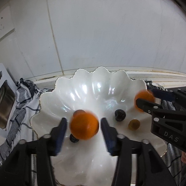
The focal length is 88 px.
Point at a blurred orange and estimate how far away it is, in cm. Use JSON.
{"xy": [84, 125], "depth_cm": 9.5}
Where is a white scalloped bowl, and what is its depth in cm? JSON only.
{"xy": [99, 86], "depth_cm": 24.8}
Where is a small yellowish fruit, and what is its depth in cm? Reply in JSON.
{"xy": [133, 124], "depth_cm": 16.6}
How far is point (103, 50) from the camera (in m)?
0.217
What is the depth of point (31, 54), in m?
0.204
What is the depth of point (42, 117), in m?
0.167
